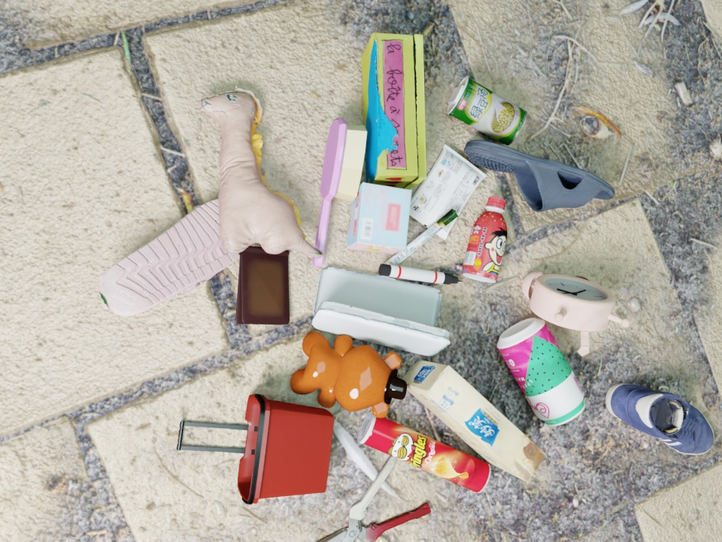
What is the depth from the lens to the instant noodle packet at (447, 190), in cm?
113.6
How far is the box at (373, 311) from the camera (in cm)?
105.6
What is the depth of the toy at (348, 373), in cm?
104.2
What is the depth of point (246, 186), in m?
0.998
